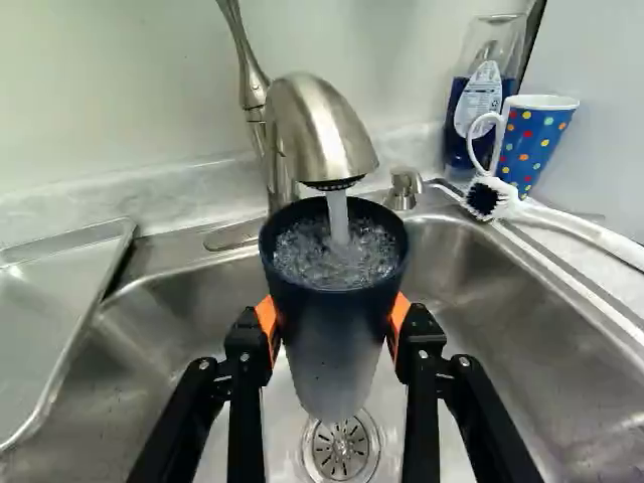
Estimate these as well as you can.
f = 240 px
Ranking the spot at x=503, y=428 and the faucet @ x=325, y=130 by depth, the farther comes out as the faucet @ x=325, y=130.
In this image, the depth of the spot at x=464, y=175 is roughly 45.0 cm.
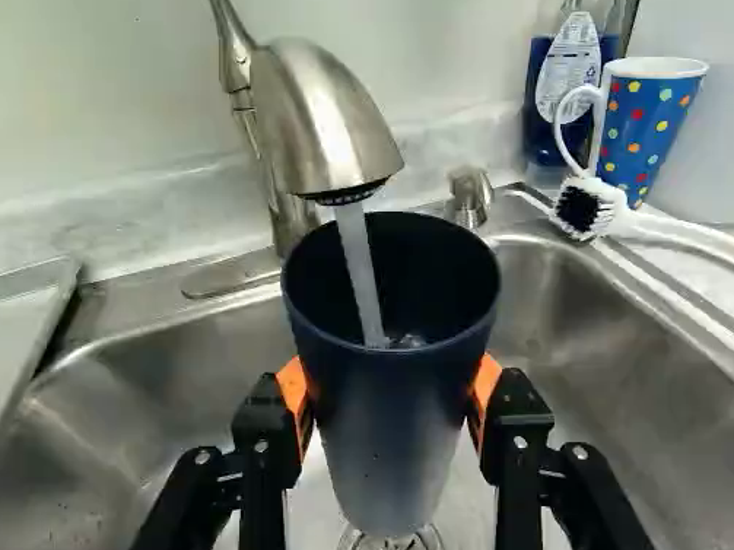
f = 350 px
Ranking the spot at x=542, y=375 and the tap @ x=323, y=120 by depth, the farther comes out as the spot at x=542, y=375.
In this image, the depth of the spot at x=149, y=32 is roughly 34.2 cm.
